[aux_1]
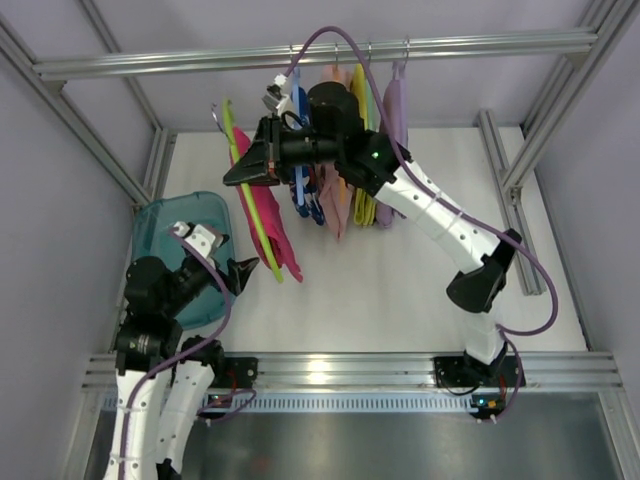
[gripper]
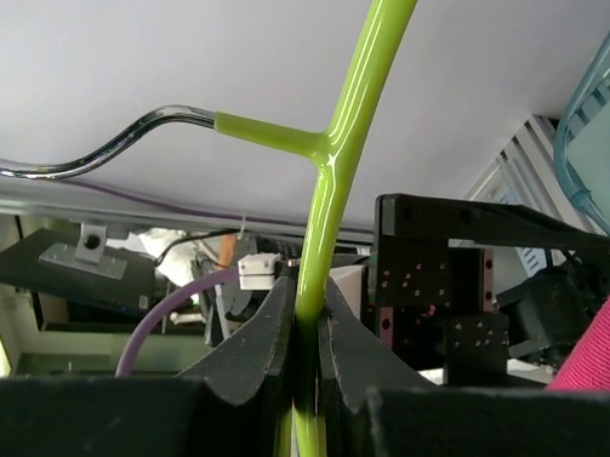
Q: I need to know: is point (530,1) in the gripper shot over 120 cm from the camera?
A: Nope.
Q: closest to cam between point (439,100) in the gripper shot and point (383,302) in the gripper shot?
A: Point (383,302) in the gripper shot.
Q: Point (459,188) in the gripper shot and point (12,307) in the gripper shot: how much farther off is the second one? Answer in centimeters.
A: ~387.5 cm.
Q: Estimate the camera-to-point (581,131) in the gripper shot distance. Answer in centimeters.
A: ~57.6 cm.
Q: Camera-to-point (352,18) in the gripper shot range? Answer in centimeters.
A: ~51.5 cm.
